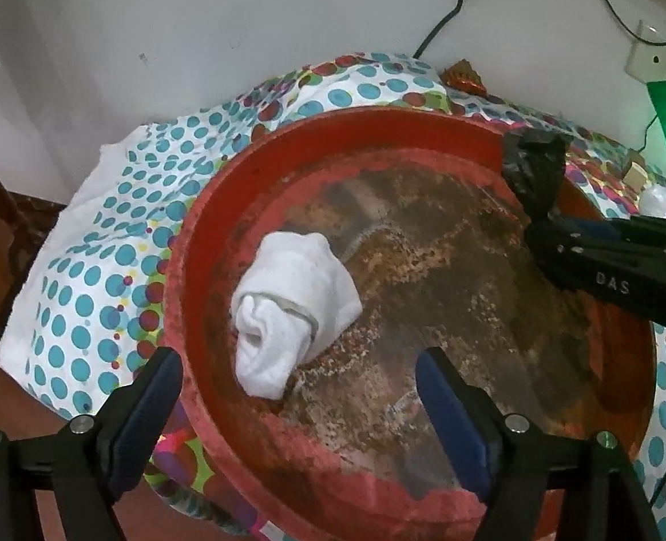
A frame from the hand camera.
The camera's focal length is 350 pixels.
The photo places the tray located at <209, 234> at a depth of 20.5 centimetres.
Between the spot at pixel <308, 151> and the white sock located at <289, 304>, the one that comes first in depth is the white sock located at <289, 304>.
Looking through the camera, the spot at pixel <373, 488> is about 15.0 centimetres away.
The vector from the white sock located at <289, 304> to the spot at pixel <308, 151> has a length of 16.1 centimetres.
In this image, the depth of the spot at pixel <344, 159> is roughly 28.8 centimetres.
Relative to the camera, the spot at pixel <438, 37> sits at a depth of 36.5 centimetres.
